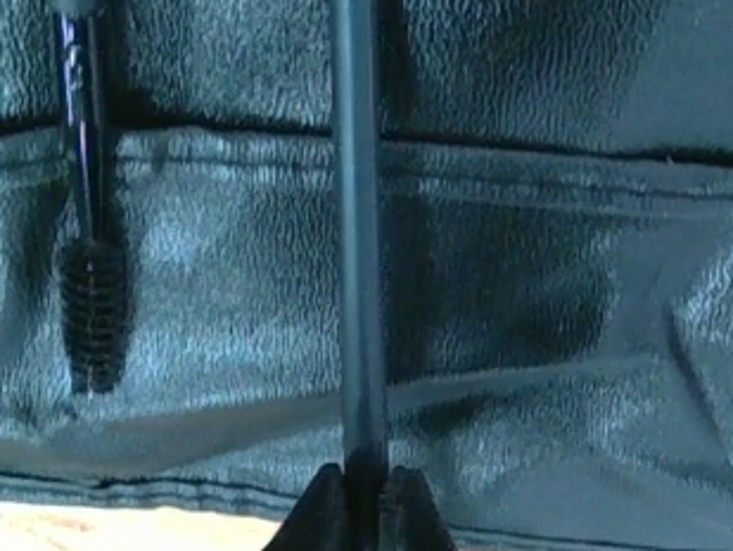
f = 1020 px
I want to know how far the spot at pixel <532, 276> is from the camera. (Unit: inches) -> ~5 in
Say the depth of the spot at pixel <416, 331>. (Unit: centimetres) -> ~14 cm
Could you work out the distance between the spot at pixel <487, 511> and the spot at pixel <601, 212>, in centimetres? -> ~6 cm
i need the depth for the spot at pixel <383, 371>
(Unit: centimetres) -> ~14 cm
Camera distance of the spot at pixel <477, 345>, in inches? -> ~6 in
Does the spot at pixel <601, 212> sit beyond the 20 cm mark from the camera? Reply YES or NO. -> NO
